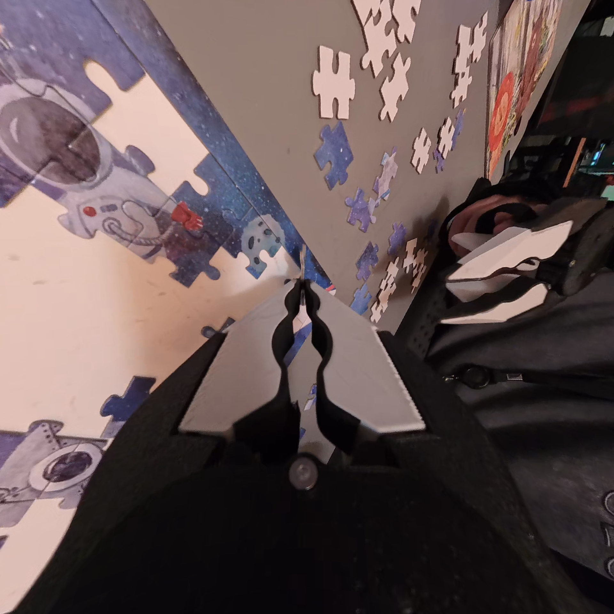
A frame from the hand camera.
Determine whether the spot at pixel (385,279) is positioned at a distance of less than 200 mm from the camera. No
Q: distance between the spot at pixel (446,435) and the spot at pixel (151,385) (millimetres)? Approximately 132 mm
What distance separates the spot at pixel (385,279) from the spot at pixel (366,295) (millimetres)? Approximately 37 mm
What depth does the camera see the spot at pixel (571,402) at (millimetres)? Approximately 309 mm
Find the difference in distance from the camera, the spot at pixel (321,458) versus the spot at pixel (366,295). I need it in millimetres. Approximately 54 mm
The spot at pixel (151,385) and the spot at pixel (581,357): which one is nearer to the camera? The spot at pixel (151,385)
